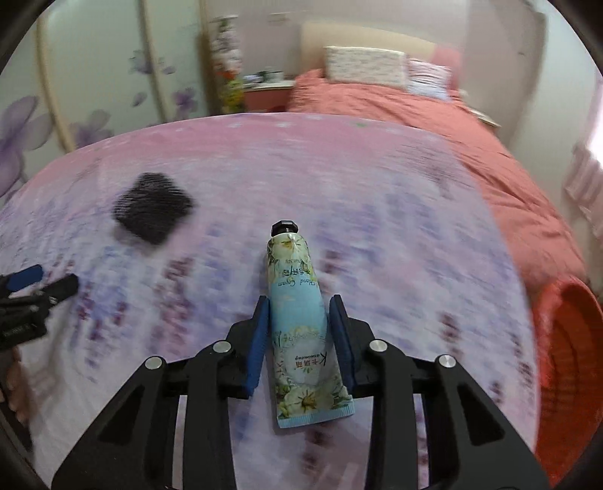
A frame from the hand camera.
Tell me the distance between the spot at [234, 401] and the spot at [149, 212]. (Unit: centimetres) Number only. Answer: 15.2
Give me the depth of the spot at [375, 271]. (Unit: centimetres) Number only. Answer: 14.6
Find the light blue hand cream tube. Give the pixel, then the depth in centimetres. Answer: [298, 302], 10.3 centimeters
